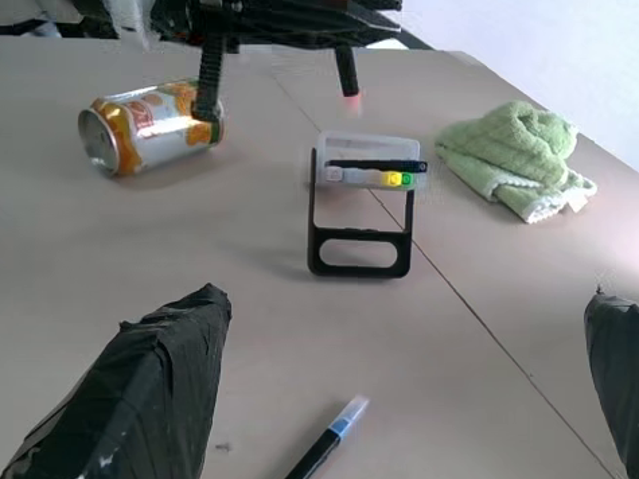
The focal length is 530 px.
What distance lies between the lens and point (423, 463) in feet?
0.918

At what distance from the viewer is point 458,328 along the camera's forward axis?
0.367 m

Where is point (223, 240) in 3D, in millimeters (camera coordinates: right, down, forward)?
(-71, 1, 404)

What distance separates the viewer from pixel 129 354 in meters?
0.072

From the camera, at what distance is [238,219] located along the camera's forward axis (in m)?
0.426

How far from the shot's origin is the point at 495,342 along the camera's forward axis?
1.184 ft

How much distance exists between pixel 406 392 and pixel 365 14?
21.2cm

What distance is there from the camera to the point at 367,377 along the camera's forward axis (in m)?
0.322

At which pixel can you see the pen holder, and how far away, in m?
(366, 203), 0.472 m

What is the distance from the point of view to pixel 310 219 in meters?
0.396

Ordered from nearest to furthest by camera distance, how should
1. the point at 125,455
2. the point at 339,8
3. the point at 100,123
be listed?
the point at 125,455 < the point at 339,8 < the point at 100,123

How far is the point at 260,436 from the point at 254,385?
0.111 feet

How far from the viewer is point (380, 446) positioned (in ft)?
0.937

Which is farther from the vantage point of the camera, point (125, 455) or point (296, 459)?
point (296, 459)

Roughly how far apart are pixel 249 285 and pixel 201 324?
29.2 centimetres

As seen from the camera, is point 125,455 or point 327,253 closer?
point 125,455

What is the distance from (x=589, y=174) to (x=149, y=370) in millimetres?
636

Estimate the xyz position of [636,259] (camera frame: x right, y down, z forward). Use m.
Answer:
(0.296, 0.018, 0.473)
